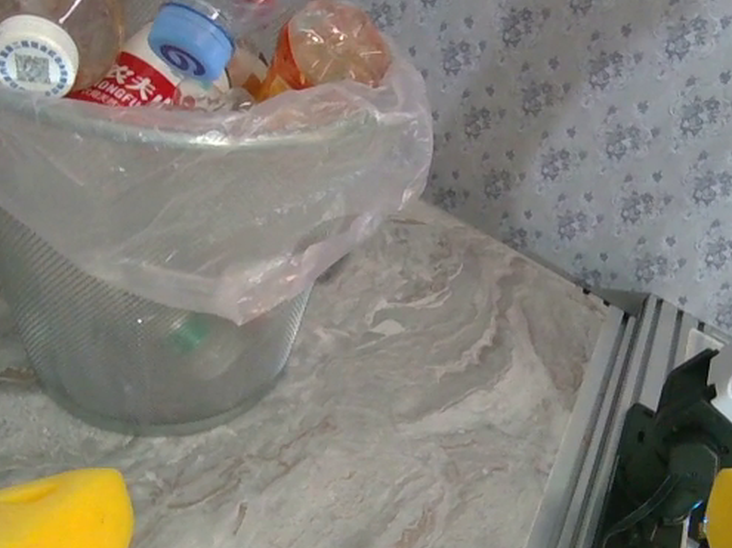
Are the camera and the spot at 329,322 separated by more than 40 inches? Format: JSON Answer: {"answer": false}
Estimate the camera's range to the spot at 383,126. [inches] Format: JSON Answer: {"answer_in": 11.2}
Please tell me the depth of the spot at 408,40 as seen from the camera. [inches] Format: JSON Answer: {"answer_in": 29.7}
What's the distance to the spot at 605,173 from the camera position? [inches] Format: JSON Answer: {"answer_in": 27.7}
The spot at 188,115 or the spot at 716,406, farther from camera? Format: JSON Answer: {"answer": "spot at 716,406"}
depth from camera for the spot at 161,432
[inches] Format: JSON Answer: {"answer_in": 17.5}
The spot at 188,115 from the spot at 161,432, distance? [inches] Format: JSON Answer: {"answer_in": 11.0}
